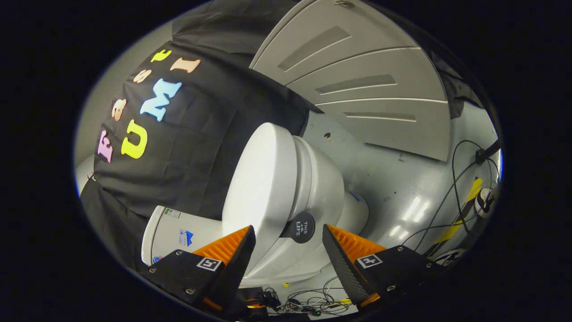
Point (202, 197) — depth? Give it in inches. Roughly 36.0 in
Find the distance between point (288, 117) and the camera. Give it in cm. Roughly 102.0 cm
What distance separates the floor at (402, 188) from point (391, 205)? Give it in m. Roughly 0.073 m
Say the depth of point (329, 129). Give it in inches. Roughly 29.7 in
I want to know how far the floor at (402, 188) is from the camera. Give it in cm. Roughly 36.1 cm
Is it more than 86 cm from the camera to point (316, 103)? No
